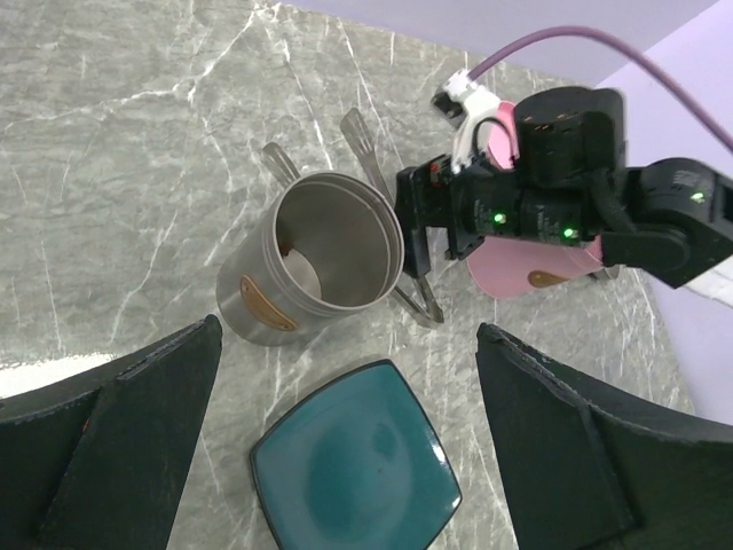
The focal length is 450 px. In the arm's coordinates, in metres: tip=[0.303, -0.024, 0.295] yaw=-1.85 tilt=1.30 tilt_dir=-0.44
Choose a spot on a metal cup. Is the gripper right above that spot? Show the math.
Metal cup: at (315, 258)
Going straight down, the gripper lands at: (193, 404)
Gap right in the image ~ 0.089 m
Gap up in the image ~ 0.142 m
Image right, in the arm's axes = (cos(yaw), sin(yaw)) = (cos(-1.85), sin(-1.85)) = (-0.276, -0.961)
Image up, in the arm's axes = (-sin(yaw), cos(yaw)) = (0.961, -0.276)
Move = gap right * image right + gap up * image up = 0.089 * (-0.276, -0.961) + 0.142 * (0.961, -0.276) = (0.112, -0.125) m
New position = tip + move = (0.303, -0.024) + (0.112, -0.125) = (0.415, -0.149) m
Length of the move = sqrt(0.112**2 + (-0.125)**2) = 0.168 m
Lined up (within 0.02 m)? 0.168 >= 0.02, so no
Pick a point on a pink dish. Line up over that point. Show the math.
Pink dish: at (510, 275)
Going straight down, the gripper lands at: (193, 404)
Gap right in the image ~ 0.340 m
Gap up in the image ~ 0.169 m
Image right, in the arm's axes = (cos(yaw), sin(yaw)) = (cos(-1.85), sin(-1.85)) = (-0.276, -0.961)
Image up, in the arm's axes = (-sin(yaw), cos(yaw)) = (0.961, -0.276)
Move = gap right * image right + gap up * image up = 0.340 * (-0.276, -0.961) + 0.169 * (0.961, -0.276) = (0.069, -0.373) m
New position = tip + move = (0.303, -0.024) + (0.069, -0.373) = (0.372, -0.397) m
Length of the move = sqrt(0.069**2 + (-0.373)**2) = 0.379 m
Lined up already (within 0.02 m)? 0.379 >= 0.02, so no
